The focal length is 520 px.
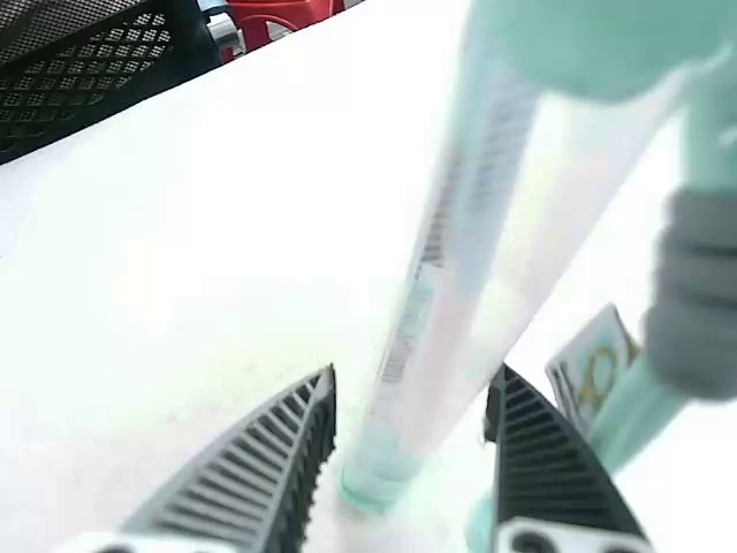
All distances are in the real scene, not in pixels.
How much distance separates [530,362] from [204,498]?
0.616 ft

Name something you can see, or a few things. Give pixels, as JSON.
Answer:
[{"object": "small printed tag", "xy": [593, 369]}, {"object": "black mesh seat", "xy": [93, 72]}, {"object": "pouch", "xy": [495, 230]}]

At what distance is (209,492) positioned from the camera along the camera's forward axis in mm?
86

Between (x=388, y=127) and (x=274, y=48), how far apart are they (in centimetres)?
12.6

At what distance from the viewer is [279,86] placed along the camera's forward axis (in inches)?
14.66

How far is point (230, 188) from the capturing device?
0.322 m

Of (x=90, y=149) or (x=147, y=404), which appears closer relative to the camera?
(x=147, y=404)

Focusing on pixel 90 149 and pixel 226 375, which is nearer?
pixel 226 375

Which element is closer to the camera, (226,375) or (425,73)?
(226,375)

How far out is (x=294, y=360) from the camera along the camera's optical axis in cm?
25.5

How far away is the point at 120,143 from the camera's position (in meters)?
0.351

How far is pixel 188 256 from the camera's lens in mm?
295

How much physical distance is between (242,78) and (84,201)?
0.460 ft

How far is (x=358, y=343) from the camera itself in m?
0.257

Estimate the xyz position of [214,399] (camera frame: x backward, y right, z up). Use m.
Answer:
(-0.246, -0.073, -0.057)

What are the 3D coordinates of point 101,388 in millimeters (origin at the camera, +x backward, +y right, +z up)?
(-254, -129, -54)

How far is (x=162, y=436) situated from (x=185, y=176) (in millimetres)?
166

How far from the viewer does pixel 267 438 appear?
99mm
